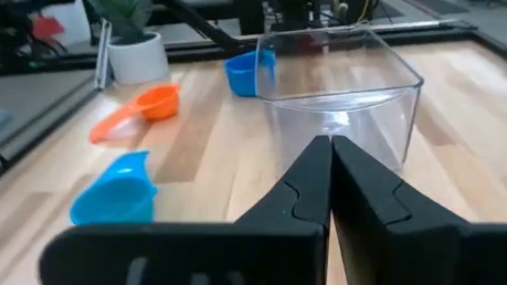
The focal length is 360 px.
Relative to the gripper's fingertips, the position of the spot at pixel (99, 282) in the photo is lower.
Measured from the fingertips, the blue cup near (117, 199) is 0.301 m away.
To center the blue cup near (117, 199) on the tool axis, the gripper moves 0.181 m left and 0.156 m down.
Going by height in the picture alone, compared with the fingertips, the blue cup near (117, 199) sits lower.
